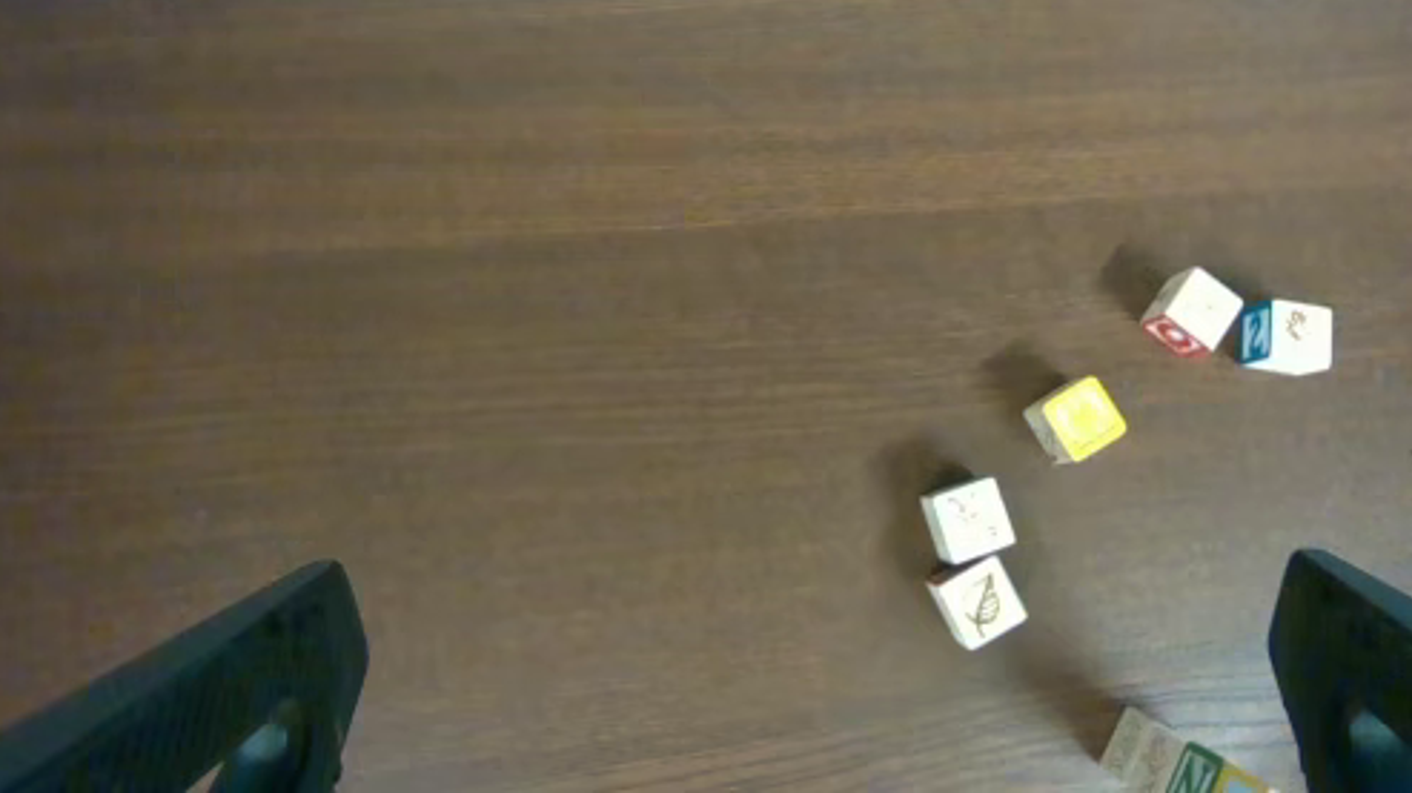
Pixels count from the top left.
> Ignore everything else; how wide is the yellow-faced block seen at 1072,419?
3.6 centimeters
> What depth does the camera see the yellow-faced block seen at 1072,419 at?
43.2 centimeters
